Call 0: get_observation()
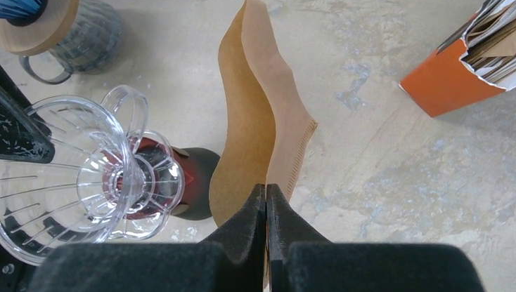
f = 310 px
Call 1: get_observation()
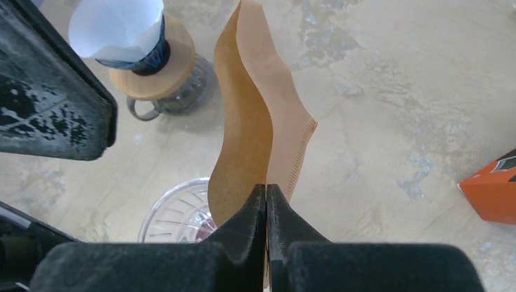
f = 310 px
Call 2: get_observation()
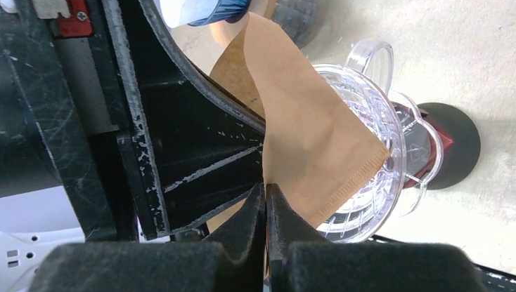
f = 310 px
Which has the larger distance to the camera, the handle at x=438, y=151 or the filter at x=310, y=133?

the handle

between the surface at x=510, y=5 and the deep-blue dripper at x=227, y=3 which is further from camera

the deep-blue dripper at x=227, y=3

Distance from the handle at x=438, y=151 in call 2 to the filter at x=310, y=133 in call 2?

about 0.107 m

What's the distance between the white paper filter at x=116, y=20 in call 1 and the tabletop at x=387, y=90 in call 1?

about 0.362 m

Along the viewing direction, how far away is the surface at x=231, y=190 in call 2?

about 0.141 m

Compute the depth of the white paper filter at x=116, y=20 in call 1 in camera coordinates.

about 0.341 m

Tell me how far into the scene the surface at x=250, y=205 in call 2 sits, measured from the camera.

about 0.112 m

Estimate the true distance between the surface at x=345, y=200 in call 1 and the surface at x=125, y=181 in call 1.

about 0.338 m

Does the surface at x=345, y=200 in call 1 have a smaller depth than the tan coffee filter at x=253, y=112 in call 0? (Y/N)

N

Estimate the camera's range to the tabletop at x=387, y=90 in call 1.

about 0.443 m

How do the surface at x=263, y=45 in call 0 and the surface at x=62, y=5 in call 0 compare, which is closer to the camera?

the surface at x=263, y=45 in call 0

